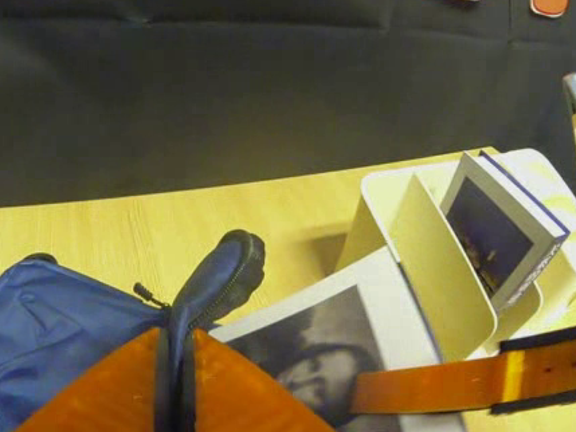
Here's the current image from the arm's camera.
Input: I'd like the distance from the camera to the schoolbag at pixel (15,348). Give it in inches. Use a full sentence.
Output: The z-distance from the camera to the schoolbag at pixel (15,348) is 13.0 inches.
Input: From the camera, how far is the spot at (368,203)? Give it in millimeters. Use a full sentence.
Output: The z-distance from the camera to the spot at (368,203) is 493 millimeters.
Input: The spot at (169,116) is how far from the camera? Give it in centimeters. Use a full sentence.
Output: Measured from the camera, the spot at (169,116) is 56.2 centimeters away.
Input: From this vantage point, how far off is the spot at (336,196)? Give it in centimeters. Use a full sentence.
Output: From the lens, the spot at (336,196) is about 76.6 centimeters away.
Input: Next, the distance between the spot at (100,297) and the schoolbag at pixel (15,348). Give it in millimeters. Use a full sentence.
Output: The actual distance between the spot at (100,297) and the schoolbag at pixel (15,348) is close to 108 millimeters.
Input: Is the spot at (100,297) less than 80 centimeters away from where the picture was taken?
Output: Yes.
